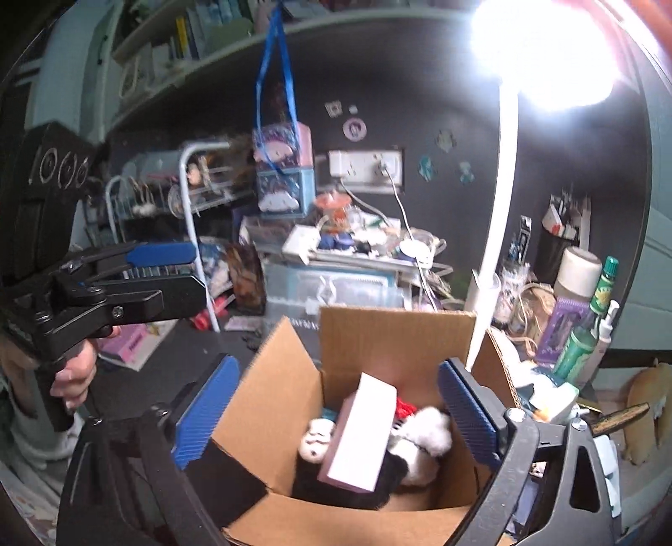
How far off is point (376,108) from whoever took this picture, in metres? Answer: 0.442 metres.
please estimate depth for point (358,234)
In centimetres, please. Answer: About 46.2 centimetres.
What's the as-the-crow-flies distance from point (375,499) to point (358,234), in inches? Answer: Just about 16.0 inches.
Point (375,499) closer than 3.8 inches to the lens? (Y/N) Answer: N
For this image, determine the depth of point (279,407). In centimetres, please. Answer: Its depth is about 18.8 centimetres.
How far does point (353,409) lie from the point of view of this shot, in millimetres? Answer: The depth is 203 millimetres.
